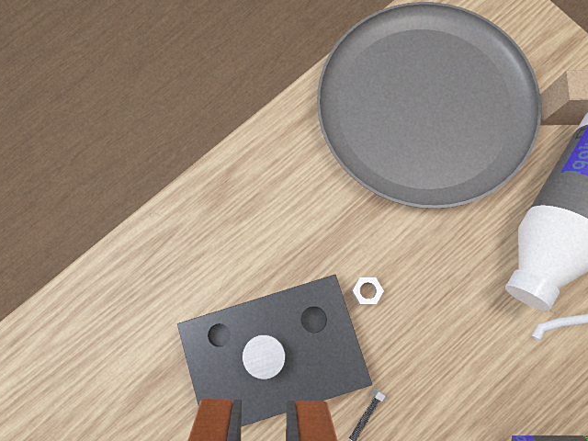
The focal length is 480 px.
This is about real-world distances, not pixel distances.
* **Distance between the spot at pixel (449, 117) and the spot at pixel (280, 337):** 21 cm
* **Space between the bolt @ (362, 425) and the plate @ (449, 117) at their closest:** 13 cm
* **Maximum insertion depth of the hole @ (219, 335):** 1 cm
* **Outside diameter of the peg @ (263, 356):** 3 cm
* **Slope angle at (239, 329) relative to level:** 0 degrees
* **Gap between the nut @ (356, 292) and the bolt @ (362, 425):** 6 cm
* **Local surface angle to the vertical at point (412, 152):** 90 degrees
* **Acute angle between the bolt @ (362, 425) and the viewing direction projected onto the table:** 34 degrees
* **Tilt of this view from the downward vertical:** 11 degrees
